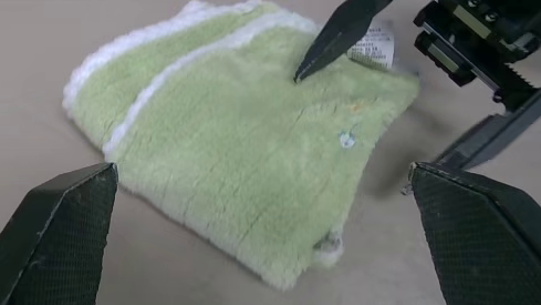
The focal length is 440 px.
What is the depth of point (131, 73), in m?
0.201
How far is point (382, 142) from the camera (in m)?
0.223
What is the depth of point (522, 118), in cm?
17.7
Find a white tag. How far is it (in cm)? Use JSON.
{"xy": [375, 47], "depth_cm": 22.7}
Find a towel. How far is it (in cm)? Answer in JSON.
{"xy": [248, 155], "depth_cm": 17.8}
